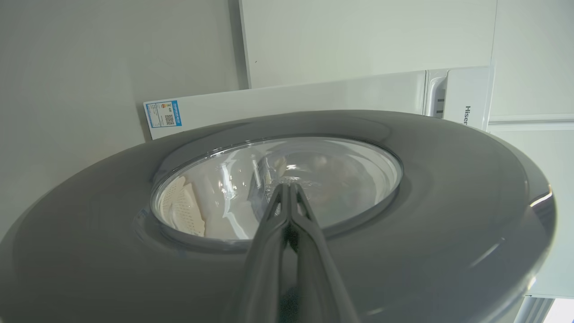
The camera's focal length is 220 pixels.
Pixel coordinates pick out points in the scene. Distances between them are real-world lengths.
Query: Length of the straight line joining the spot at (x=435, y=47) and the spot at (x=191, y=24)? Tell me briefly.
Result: roughly 38.8 inches
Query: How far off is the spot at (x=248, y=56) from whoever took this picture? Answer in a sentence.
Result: The camera is 41.2 inches from the spot at (x=248, y=56).
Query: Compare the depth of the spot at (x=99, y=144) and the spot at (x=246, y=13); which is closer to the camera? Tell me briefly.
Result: The spot at (x=99, y=144), I think.
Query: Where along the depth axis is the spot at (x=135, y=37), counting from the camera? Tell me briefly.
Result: Approximately 22.9 inches.
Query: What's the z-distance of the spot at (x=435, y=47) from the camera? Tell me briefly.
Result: 34.9 inches from the camera.
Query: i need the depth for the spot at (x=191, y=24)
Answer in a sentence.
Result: It's about 31.9 inches away.
